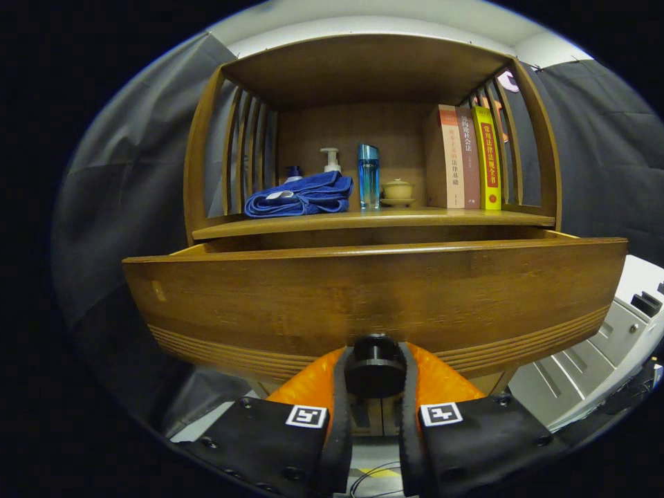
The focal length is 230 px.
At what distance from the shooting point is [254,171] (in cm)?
51.5

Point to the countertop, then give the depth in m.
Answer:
(372, 220), 0.273 m

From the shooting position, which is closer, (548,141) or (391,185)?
(548,141)

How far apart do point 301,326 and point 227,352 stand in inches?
3.52

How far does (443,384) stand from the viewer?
81 mm

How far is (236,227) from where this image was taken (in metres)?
0.316

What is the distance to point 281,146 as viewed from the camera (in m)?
0.639

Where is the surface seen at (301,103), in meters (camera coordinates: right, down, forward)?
(-0.122, -0.512, 0.558)

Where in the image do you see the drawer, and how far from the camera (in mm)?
[372, 297], 141 mm

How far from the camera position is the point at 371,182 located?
57.4 cm

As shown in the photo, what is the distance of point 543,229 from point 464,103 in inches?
21.46

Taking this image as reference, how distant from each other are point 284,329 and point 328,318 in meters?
0.037

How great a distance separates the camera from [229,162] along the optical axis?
1.321ft

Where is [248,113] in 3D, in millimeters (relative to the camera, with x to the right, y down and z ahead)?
(-230, -382, 437)

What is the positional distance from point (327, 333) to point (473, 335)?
0.356 ft

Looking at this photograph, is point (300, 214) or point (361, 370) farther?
point (300, 214)

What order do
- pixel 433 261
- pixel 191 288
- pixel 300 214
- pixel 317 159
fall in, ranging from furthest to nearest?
pixel 317 159 > pixel 300 214 > pixel 191 288 > pixel 433 261

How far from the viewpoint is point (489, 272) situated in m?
0.125

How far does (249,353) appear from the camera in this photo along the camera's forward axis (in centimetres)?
16.4
